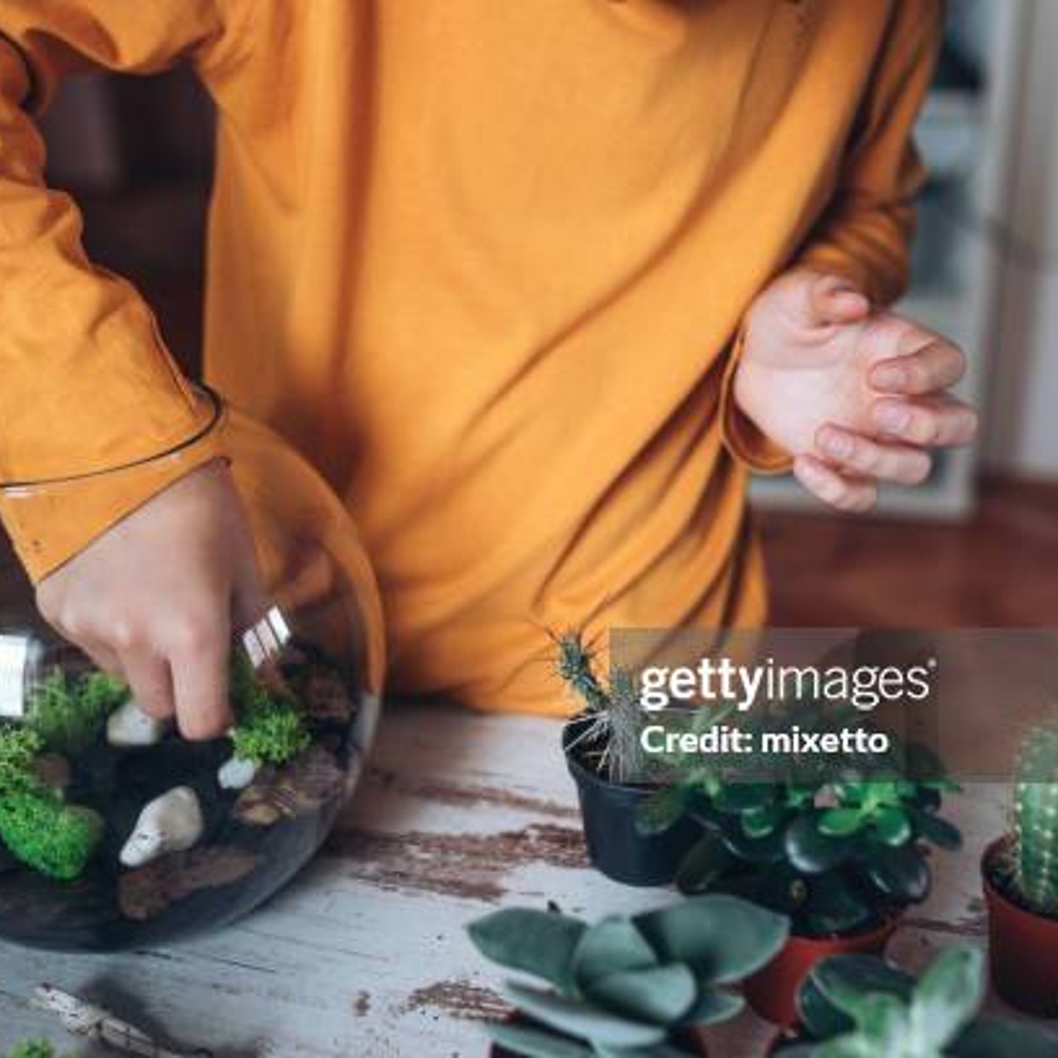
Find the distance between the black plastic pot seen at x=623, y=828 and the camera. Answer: 933 mm.
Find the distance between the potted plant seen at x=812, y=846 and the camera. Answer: 827 mm.
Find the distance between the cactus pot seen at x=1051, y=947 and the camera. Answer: 858 mm.
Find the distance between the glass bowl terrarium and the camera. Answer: 890 mm.
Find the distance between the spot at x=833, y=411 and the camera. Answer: 1040 mm.
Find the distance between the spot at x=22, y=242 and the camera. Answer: 896 mm.
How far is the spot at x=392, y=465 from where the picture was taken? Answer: It's roughly 1076 mm from the lens.
